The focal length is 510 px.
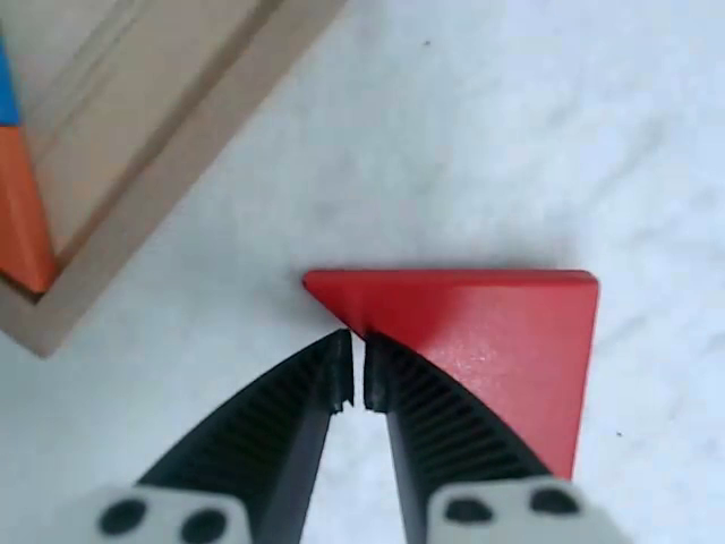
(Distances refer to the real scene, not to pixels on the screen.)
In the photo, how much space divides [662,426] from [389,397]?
89 mm

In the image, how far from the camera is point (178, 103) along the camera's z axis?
0.111 m

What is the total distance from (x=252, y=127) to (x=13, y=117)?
4.9 cm

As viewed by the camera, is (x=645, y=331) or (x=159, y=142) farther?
(x=645, y=331)

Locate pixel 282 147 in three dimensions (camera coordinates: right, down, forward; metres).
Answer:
(-0.021, -0.029, 0.117)

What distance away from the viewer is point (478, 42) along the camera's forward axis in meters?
0.114

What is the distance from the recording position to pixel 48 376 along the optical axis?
5.04 inches

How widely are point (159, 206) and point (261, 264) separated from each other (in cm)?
2.6

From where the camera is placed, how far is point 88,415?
132mm

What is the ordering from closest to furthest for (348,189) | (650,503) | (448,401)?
(448,401) → (348,189) → (650,503)

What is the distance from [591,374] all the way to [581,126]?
66 millimetres

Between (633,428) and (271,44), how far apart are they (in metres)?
0.138

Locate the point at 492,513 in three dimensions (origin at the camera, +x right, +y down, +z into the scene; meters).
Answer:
(0.017, 0.035, 0.074)

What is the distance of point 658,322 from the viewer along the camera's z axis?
13.7 cm

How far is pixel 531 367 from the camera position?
0.130 meters

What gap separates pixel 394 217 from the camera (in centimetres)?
12.4

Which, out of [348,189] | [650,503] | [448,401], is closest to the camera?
[448,401]

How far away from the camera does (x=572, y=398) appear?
133mm

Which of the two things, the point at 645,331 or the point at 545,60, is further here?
the point at 645,331

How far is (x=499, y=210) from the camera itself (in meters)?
0.125

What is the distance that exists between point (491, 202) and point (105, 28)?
0.093 metres

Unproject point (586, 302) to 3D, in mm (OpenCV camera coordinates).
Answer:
(52, 7, 125)

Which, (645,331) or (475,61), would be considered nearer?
(475,61)
